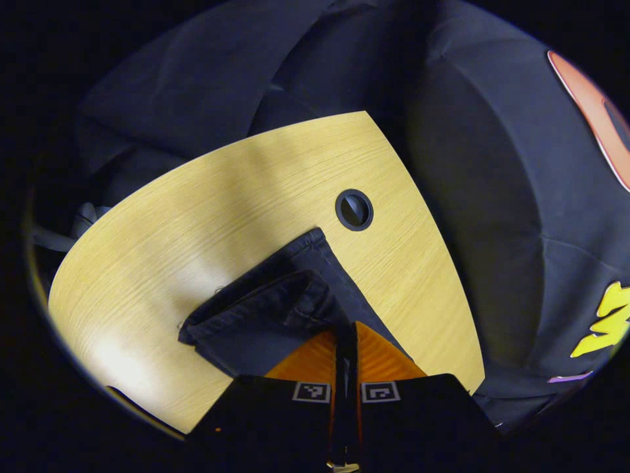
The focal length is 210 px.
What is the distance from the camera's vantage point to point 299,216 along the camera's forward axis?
220 mm

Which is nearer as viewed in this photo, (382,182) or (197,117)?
(382,182)

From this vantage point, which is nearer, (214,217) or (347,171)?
(214,217)

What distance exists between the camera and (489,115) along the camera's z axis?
0.511 ft

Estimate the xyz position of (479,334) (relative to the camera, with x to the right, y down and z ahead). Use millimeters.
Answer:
(422, 301, 371)

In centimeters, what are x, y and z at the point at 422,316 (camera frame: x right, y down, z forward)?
(16.6, 14.5, 27.7)

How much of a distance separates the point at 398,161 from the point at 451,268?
0.811ft

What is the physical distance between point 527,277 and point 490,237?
11.8 centimetres

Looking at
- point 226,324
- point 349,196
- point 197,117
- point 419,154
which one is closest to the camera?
point 226,324

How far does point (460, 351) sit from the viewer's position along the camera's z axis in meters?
0.326

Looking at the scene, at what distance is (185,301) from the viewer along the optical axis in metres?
0.157

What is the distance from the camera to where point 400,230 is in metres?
0.282

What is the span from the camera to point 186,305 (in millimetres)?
156

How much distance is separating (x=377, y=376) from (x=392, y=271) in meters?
0.207

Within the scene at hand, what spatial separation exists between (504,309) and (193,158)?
946 millimetres

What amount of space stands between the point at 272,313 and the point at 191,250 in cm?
9.6

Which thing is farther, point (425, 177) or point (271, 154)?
point (425, 177)

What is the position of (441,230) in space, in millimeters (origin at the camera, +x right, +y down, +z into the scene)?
(235, -13, 342)

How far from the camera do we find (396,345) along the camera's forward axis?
24.1cm

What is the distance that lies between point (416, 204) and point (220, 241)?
0.290 meters

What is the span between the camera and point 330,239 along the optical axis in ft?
0.755

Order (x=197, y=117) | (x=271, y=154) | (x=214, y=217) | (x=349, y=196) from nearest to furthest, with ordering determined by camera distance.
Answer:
(x=214, y=217), (x=271, y=154), (x=349, y=196), (x=197, y=117)

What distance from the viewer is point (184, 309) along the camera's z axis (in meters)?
0.155
